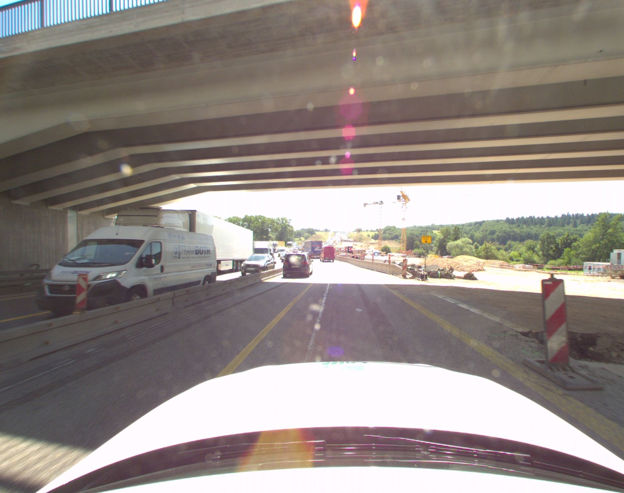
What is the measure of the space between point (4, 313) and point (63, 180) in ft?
35.6

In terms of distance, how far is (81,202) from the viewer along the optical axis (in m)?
18.8

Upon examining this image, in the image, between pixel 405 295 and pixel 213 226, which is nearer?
pixel 405 295

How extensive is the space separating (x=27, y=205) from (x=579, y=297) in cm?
2831

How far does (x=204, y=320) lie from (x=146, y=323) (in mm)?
1207

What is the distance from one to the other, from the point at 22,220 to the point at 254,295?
1552cm

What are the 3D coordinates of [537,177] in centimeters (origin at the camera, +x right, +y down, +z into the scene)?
(1181, -354, 1379)

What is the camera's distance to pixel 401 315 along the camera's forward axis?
22.4 ft

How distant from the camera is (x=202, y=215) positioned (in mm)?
17836

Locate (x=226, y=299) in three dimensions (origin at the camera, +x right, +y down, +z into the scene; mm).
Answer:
(-2878, 1818, 10143)

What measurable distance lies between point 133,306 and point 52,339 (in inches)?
69.4

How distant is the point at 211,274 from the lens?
1239 cm

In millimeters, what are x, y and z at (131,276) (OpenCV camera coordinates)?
(-4640, 772, 7904)

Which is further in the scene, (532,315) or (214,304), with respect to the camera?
(214,304)

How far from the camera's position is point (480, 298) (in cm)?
927

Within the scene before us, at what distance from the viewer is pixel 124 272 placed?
7.90m

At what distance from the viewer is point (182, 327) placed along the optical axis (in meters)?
6.29

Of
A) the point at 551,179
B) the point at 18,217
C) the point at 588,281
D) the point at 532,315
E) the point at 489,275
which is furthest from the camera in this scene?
the point at 489,275

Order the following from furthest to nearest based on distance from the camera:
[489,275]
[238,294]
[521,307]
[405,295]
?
[489,275] > [238,294] > [405,295] > [521,307]

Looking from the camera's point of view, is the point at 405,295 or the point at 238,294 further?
the point at 238,294

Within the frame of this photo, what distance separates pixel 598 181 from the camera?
13.1m

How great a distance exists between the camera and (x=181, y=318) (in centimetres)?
729

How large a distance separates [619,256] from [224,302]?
70.6m
